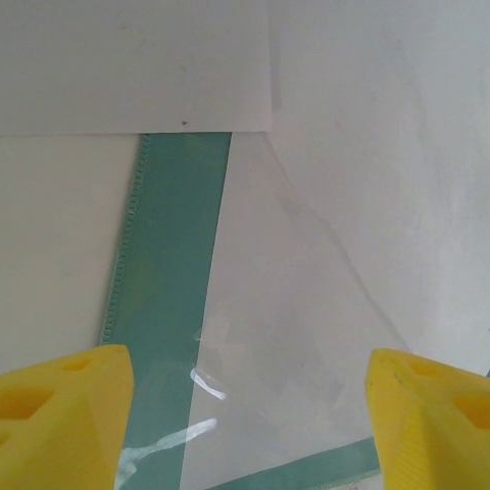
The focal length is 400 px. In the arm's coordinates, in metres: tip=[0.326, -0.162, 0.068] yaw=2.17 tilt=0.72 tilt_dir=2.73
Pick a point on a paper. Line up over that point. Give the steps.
Paper: at (47, 66)
Going straight down, the gripper lands at: (155, 305)
Offset right in the picture ≈ -0.031 m
Offset up in the picture ≈ 0.076 m
Picture right, in the arm's axes = (cos(yaw), sin(yaw)) = (cos(2.17), sin(2.17)) = (-0.564, 0.826)
Picture up, in the arm's axes = (-sin(yaw), cos(yaw)) = (-0.826, -0.564)
Move = offset right × picture right + offset up × picture up = -0.031 × (-0.564, 0.826) + 0.076 × (-0.826, -0.564) = (-0.045, -0.068) m
Goal = tip + move = (0.326, -0.162) + (-0.045, -0.068) = (0.281, -0.230) m
Length of the move = √((-0.045)² + (-0.068)²) = 0.082 m
Lined up to begin with (within 0.02 m)? 0.082 ≥ 0.02, so no
